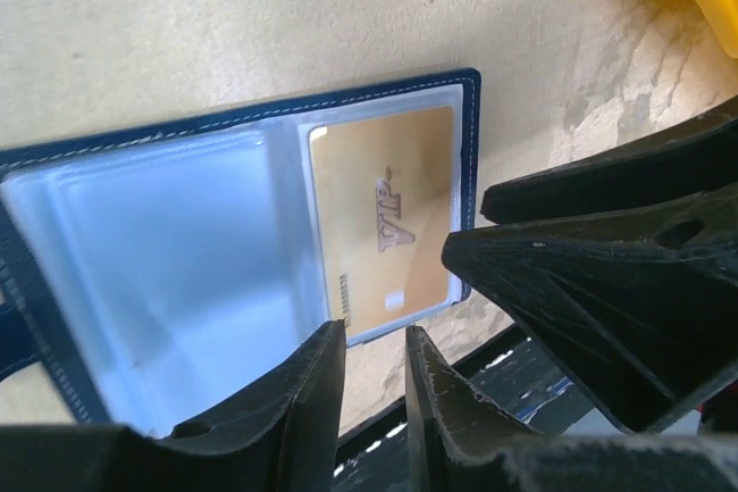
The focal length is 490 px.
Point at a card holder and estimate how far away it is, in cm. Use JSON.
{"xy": [181, 238], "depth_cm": 14.6}
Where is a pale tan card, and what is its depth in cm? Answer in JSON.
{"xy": [380, 157], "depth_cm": 17.5}
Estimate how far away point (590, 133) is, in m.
0.232
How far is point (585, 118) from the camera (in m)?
0.226
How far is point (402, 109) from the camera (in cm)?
17.1
